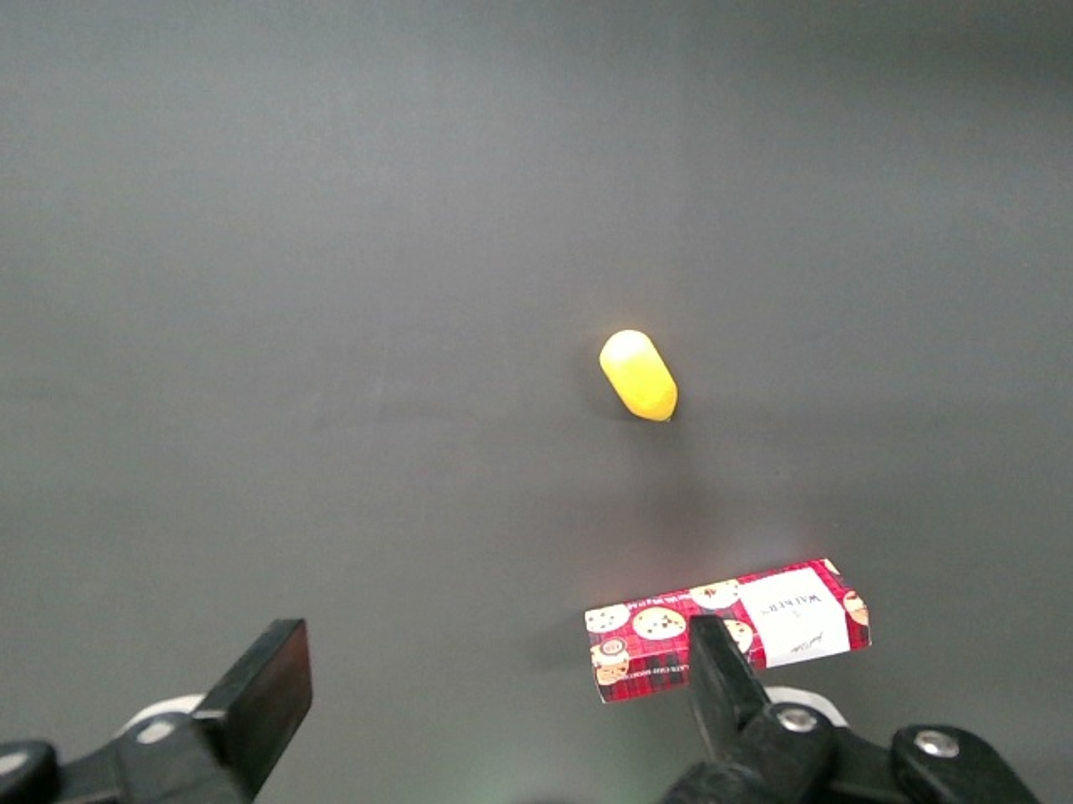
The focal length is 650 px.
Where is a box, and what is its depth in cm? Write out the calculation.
Location: (788, 615)
Edges: (591, 657), (860, 599)
Apparent size = sqrt((860 - 591)^2 + (657 - 599)^2) = 275 px
True size ≈ 25.3 cm
Distance from the camera = focal length * true size / apparent size = 650 * 25.3 / 275 = 59.8 cm
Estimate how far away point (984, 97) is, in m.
0.532
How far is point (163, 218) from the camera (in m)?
0.550
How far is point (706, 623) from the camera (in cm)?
13.5
